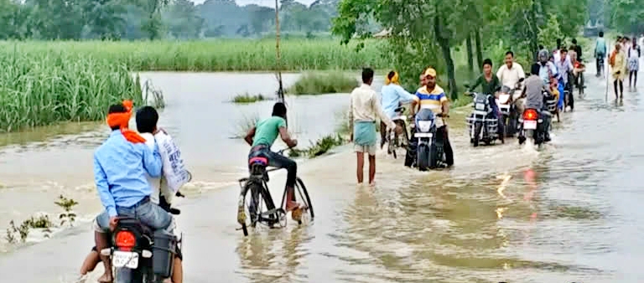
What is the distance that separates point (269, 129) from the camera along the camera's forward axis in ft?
39.5

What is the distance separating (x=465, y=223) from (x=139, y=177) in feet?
17.2

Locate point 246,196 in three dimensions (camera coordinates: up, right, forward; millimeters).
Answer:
(-561, -775, 11930)

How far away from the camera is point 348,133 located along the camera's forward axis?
26750 mm

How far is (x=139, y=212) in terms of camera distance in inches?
332

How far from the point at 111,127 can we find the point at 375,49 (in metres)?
56.6

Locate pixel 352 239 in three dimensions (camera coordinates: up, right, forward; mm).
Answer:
(-1010, 314, 11969)

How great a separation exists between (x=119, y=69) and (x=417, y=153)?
1980cm

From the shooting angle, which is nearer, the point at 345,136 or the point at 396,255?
the point at 396,255

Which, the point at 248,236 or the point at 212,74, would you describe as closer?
the point at 248,236

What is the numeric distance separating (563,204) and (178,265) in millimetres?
6449

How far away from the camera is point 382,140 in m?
20.2

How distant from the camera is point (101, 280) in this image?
9.11 meters

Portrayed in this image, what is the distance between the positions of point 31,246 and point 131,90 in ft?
77.3

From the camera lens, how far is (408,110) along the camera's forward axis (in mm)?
21375

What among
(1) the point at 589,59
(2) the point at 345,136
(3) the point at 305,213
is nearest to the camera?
(3) the point at 305,213

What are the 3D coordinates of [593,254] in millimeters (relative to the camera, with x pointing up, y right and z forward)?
(-1063, 2537, 10922)

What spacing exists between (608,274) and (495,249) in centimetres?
139

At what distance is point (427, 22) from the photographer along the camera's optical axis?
3706 cm

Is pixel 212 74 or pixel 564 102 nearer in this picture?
pixel 564 102

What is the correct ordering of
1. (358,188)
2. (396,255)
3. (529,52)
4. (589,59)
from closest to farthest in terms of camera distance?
(396,255) < (358,188) < (529,52) < (589,59)

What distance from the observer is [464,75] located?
48.6 m

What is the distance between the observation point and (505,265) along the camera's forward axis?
10.5 meters
